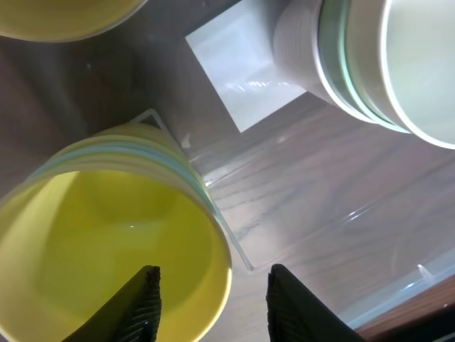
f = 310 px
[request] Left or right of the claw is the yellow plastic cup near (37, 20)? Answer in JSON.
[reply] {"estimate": "left"}
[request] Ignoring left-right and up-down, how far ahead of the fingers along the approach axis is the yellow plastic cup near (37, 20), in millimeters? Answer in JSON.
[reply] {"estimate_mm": 75}
